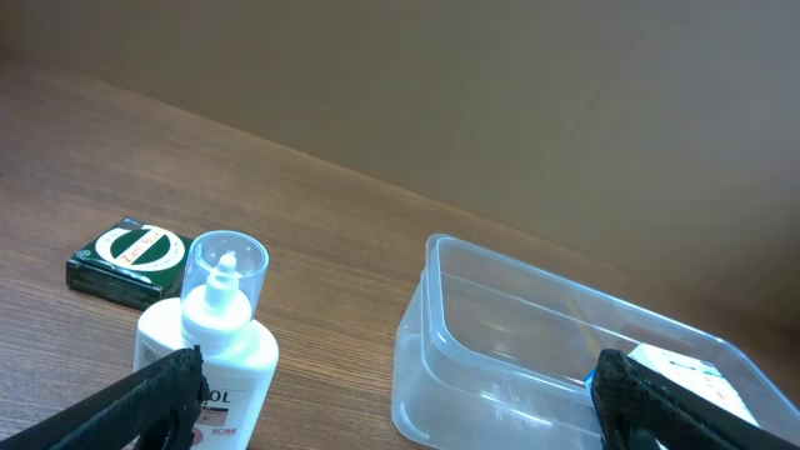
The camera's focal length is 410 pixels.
Is there a white round emblem in this image? True or false?
True.
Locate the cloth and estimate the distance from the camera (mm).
I can't see the cloth here.
